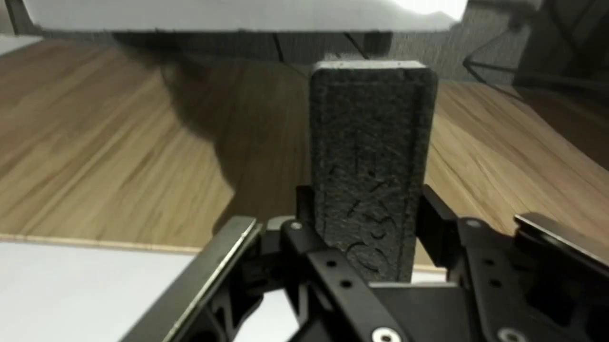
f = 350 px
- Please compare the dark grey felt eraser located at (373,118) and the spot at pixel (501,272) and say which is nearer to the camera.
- the spot at pixel (501,272)
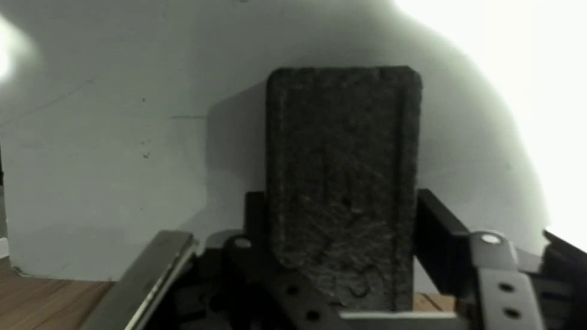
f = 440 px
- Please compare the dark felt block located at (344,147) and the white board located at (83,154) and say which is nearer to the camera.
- the dark felt block
